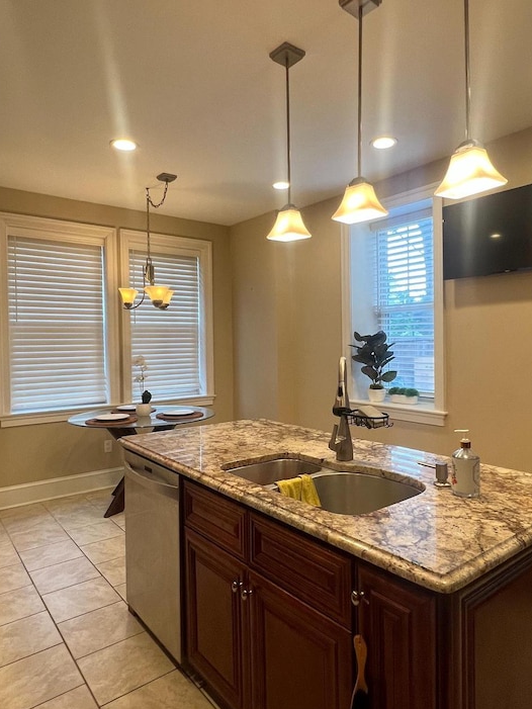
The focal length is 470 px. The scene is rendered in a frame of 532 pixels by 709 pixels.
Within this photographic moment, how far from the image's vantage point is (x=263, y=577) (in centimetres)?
150

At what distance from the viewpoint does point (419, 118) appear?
2.78 metres

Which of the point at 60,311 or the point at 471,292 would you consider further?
the point at 60,311

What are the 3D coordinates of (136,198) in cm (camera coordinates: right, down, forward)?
(-119, -143, 440)

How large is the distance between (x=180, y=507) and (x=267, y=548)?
592mm

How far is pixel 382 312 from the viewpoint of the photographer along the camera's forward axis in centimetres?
419

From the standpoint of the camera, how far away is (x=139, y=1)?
6.07ft

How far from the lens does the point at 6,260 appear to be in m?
4.09

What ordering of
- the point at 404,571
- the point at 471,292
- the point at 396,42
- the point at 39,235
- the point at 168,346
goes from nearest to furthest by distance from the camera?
the point at 404,571
the point at 396,42
the point at 471,292
the point at 39,235
the point at 168,346

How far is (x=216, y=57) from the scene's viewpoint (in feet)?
7.23

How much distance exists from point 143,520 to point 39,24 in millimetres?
2177

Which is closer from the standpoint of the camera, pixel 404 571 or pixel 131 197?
pixel 404 571

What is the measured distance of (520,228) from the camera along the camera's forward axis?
2.89 meters

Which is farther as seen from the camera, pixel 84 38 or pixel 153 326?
pixel 153 326

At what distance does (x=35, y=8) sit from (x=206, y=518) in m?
2.09

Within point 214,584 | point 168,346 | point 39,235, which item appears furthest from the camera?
point 168,346

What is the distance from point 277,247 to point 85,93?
2501 mm

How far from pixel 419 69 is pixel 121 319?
342 cm

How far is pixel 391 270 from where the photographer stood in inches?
161

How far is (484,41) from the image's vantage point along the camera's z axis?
205cm

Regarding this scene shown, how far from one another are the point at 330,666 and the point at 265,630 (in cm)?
30

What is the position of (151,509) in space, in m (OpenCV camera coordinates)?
(-0.51, 0.70, 2.17)

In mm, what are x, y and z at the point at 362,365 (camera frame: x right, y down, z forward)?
(879, 101, 4257)
